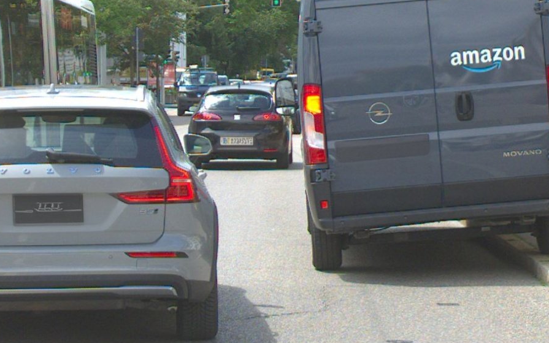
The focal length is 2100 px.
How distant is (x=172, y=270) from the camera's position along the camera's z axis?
10.9 meters

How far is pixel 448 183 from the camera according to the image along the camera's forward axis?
51.8 feet

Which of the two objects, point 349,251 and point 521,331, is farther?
point 349,251

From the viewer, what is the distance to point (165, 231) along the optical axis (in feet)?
36.1

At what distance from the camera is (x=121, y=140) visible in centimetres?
1279

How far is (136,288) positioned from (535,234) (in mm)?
6376

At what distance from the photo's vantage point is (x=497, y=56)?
15709mm

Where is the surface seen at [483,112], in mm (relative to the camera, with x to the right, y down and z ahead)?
(1551, -436, 15706)

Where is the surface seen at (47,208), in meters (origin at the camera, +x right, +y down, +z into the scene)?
(-1.18, 0.19, 10.94)

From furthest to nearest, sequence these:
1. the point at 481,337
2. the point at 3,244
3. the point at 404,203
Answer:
the point at 404,203 > the point at 481,337 > the point at 3,244

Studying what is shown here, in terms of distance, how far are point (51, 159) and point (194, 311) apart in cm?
217

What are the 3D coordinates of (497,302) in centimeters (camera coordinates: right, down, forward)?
(152, 89, 1441)

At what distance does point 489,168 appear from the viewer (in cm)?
1577

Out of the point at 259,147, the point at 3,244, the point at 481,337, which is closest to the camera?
the point at 3,244

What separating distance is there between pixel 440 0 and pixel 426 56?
43cm

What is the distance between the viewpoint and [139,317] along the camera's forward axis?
11394 mm

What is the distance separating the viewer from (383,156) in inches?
622

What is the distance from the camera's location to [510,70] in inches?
619

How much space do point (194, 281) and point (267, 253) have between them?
7320 mm

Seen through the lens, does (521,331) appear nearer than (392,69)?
Yes

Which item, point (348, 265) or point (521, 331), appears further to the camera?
point (348, 265)

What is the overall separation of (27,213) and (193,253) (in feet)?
2.95

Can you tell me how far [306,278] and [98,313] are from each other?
16.4 ft
